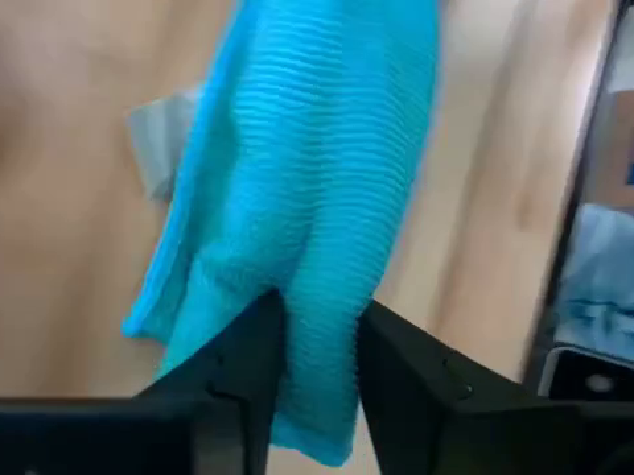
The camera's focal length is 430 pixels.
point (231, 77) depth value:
93 mm.
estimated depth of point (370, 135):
95 mm.
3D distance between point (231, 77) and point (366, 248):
48 mm.
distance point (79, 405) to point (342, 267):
65 mm.
